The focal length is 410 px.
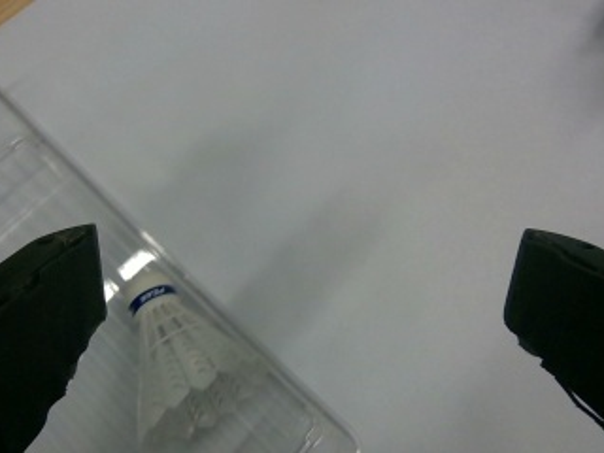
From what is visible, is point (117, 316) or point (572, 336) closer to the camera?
point (572, 336)

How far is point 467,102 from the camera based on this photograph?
28.6 cm

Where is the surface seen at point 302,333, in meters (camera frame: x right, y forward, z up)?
(0.000, 0.227, -0.059)

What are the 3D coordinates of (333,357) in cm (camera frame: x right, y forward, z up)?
(1.6, 22.5, -7.2)

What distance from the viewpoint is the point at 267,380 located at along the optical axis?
0.217m

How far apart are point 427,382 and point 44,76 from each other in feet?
0.996

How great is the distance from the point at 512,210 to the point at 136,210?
23.0 centimetres

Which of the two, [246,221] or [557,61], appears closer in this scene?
[246,221]

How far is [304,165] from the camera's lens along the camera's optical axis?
0.849 feet

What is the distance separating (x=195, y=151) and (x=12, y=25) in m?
0.166

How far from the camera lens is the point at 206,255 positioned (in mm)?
234

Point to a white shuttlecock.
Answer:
(167, 363)

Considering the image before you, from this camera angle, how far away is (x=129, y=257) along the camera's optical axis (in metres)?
0.229

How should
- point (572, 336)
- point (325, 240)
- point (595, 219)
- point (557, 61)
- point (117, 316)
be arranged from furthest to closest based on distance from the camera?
point (557, 61)
point (595, 219)
point (325, 240)
point (117, 316)
point (572, 336)

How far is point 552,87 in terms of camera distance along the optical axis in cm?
29.7

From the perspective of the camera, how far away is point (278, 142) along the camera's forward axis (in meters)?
0.262

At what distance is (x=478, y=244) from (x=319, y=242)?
3.77 inches

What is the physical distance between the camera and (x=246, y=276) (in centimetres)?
23.3
